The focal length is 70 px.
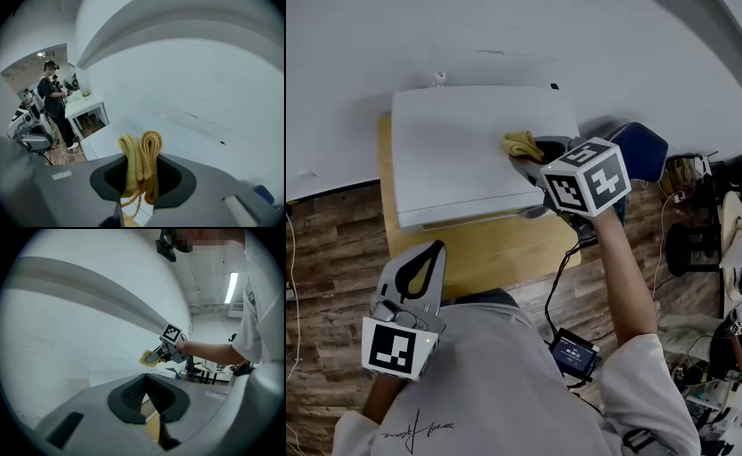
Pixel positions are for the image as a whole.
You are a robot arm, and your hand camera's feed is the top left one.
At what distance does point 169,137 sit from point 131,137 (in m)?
0.169

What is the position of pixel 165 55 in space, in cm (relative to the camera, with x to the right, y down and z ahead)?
(10.9, -28.1, 30.5)

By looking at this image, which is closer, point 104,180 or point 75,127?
point 104,180

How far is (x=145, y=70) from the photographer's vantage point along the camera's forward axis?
1.365 feet

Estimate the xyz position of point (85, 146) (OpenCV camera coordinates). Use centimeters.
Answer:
(-18.2, 10.4, 19.7)

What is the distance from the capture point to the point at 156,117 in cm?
31.9

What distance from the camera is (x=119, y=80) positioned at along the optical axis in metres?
0.628

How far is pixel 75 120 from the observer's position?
6.011 ft

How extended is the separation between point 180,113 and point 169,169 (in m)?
0.361

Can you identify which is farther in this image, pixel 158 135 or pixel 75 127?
pixel 75 127

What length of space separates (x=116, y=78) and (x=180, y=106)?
59.9 cm

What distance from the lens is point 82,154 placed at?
1.114m

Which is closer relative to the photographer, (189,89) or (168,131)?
(168,131)

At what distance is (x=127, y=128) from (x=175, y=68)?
0.339m

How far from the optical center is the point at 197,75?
250mm

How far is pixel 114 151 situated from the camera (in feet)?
0.618

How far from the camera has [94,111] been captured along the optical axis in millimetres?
1940
